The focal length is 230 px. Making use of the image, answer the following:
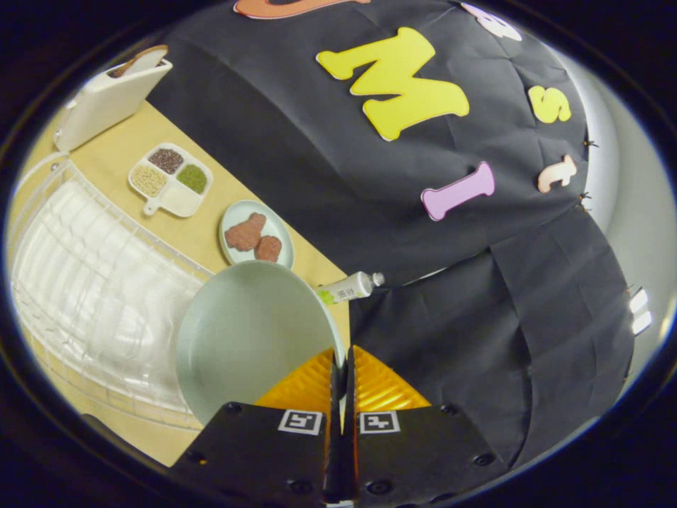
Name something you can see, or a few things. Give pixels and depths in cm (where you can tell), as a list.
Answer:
- table [199,232]: 38.3 cm
- rack [99,296]
- pale plate [244,334]: 18.1 cm

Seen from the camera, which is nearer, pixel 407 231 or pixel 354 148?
pixel 354 148

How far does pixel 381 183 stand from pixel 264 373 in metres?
0.63

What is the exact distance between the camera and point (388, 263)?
0.97 m

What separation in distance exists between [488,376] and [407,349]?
408 millimetres

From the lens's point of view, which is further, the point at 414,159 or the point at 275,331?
the point at 414,159

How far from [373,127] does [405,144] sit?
0.11 m

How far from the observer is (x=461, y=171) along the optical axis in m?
0.60

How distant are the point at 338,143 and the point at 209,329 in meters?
0.55

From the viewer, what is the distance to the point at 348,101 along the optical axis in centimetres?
42.5

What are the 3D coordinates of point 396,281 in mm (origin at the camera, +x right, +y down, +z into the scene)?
(288, 158, 1095)

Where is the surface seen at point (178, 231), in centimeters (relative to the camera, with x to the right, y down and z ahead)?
(-29.2, -5.0, 33.7)

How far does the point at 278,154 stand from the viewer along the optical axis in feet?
1.77

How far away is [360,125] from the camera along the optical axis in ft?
1.60

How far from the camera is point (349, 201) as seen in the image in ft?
2.28

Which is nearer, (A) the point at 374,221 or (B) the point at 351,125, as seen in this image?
(B) the point at 351,125

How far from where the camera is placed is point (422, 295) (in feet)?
3.24

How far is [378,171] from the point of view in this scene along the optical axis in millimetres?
609
